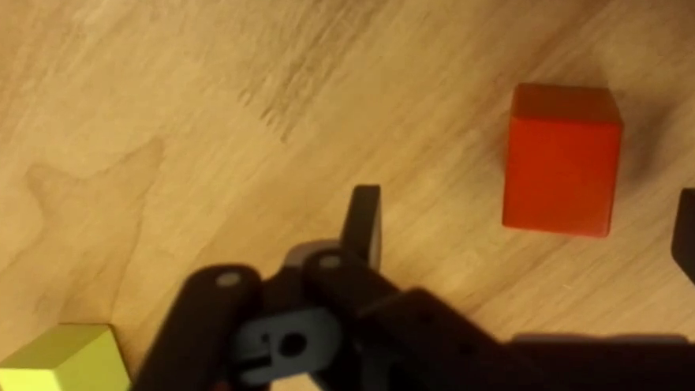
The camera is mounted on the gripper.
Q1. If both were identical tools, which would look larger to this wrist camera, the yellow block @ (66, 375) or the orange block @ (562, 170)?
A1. the orange block

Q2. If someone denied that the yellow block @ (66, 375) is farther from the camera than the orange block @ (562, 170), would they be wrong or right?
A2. wrong

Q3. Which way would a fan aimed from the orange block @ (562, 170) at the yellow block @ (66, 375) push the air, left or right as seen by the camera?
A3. left

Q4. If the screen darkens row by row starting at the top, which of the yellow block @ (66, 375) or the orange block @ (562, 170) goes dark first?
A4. the orange block

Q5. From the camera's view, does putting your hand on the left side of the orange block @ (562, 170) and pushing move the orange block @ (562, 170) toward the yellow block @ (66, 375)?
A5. no

